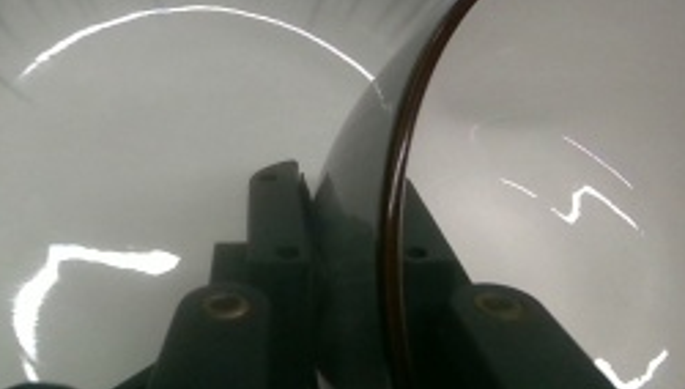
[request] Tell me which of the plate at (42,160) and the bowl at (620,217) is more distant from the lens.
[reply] bowl
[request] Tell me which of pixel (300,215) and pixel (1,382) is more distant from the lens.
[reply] pixel (1,382)
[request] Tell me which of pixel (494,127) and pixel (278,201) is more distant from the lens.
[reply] pixel (494,127)
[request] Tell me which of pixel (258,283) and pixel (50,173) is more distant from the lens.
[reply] pixel (50,173)
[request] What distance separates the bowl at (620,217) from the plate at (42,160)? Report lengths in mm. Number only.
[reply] 153
